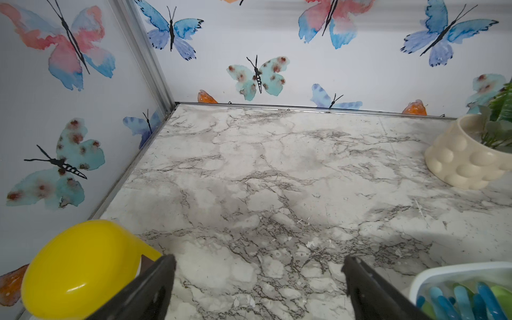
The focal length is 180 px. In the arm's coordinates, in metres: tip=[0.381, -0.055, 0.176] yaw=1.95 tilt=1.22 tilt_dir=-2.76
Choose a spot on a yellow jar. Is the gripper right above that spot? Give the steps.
Yellow jar: pixel (80, 263)
Going straight down, the gripper lands at: (259, 306)
Gap right in the picture: about -0.144 m
Gap up in the picture: about 0.015 m
Picture right, in the arm's axes = (cos(yaw), sin(yaw)) = (cos(1.95), sin(1.95)) = (-0.370, 0.929)
Picture up, in the arm's axes = (-sin(yaw), cos(yaw)) = (-0.929, -0.370)
Move = gap right * picture right + gap up * picture up = -0.144 * (-0.370, 0.929) + 0.015 * (-0.929, -0.370) = (0.039, -0.139) m
New position = tip + move = (0.381, -0.055) + (0.039, -0.139) = (0.420, -0.194) m
Length of the move = sqrt(0.039^2 + (-0.139)^2) = 0.144 m
Lined up (within 0.02 m)? 0.144 >= 0.02, so no
